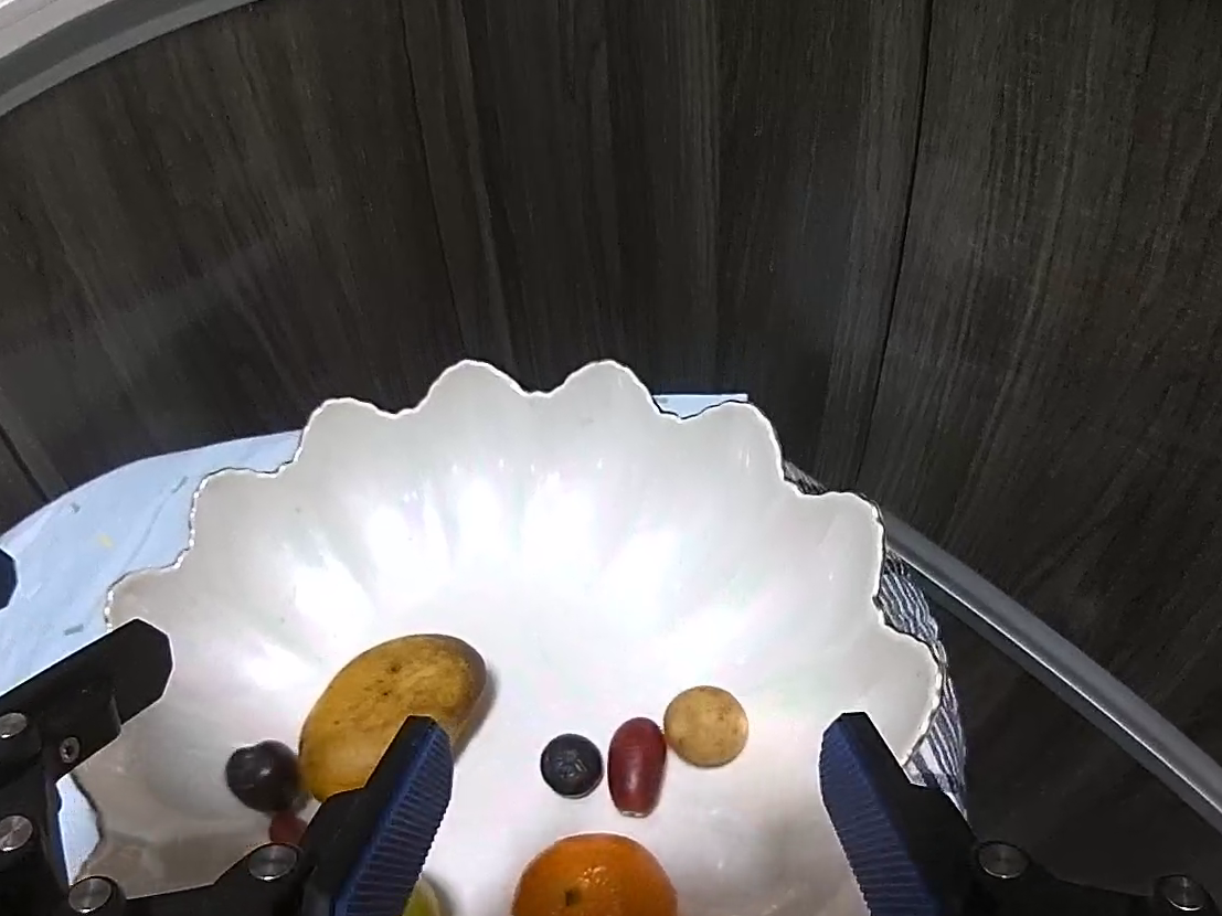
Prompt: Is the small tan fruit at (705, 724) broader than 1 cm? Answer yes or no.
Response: yes

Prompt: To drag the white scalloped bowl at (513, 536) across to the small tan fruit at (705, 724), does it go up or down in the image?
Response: down

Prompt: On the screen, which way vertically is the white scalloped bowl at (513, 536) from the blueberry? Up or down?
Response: up

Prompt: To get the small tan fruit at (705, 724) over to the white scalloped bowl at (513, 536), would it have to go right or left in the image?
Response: left

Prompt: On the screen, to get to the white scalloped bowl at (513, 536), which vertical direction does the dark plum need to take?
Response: up

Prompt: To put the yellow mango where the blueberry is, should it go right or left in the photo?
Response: right

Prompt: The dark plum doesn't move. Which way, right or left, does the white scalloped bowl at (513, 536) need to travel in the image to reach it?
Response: left

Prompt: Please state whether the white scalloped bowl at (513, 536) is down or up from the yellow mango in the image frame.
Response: up

